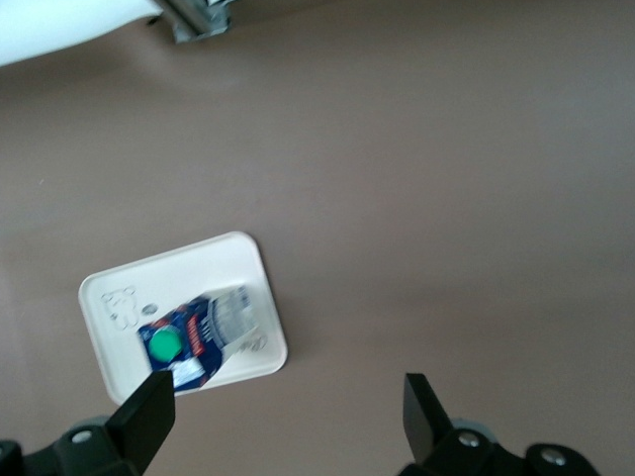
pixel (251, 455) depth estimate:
61.2cm
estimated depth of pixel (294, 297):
58.8cm
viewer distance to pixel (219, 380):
61.1cm
